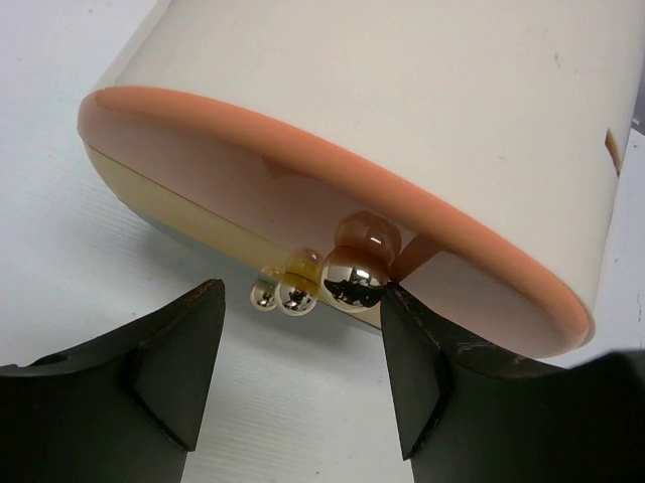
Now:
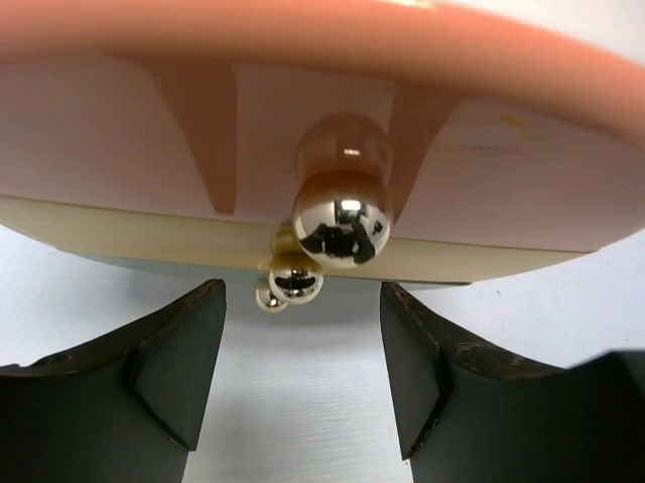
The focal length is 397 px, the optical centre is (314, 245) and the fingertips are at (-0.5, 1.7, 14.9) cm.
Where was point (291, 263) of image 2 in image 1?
[297, 283]
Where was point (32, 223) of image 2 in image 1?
[119, 180]
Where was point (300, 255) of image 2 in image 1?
[306, 279]
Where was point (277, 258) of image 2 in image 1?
[287, 275]
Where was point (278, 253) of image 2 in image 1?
[289, 271]
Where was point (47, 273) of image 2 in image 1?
[84, 204]
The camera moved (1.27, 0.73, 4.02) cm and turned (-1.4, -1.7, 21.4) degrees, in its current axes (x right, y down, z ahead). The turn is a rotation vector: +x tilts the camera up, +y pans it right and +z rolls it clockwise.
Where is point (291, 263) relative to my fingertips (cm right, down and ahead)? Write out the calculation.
In image 1: (297, 283)
Lens distortion: small
Corrected for the turn = (297, 283) rotated by (1.4, 1.7, -21.4) degrees = (322, 275)
Disparity in x = 322 − 291 = 31 px
Pixels from centre = 322 − 314 = 8 px
Depth = (focal length × move right − pixels from centre × move ahead) / disparity = (397 × 1.27 − 8 × 4.02) / 31 = (504.19 − 32.16) / 31 = 472.03 / 31 = 15.2 cm
Right of the camera = (x − centre x) × depth / focal length = (291 − 314) × 15.2 / 397 = -0.9 cm
Down from the camera = (y − centre y) × depth / focal length = (263 − 245) × 15.2 / 397 = 0.7 cm
Offset = (right, down, depth) − fingertips = (-0.9, 0.7, 15.2) − (-0.5, 1.7, 14.9) = (-0.4, -1.0, 0.3) cm
Between the fingers? maybe
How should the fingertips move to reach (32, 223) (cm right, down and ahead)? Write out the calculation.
In image 1: (119, 180)
Lens distortion: small
Corrected for the turn = (119, 180) rotated by (1.4, 1.7, -21.4) degrees = (121, 244)
Disparity in x = 121 − 32 = 89 px
Pixels from centre = 121 − 314 = -193 px
Depth = (focal length × move right − pixels from centre × move ahead) / disparity = (397 × 1.27 − (-193) × 4.02) / 89 = (504.19 − (-775.86)) / 89 = 1280.05 / 89 = 14.4 cm
Right of the camera ≈ -10.4 cm
Down from the camera ≈ -0.8 cm
Offset = (right, down, depth) − fingertips = (-10.4, -0.8, 14.4) − (-0.5, 1.7, 14.9) = (-9.9, -2.5, -0.5) cm
Between the fingers? no
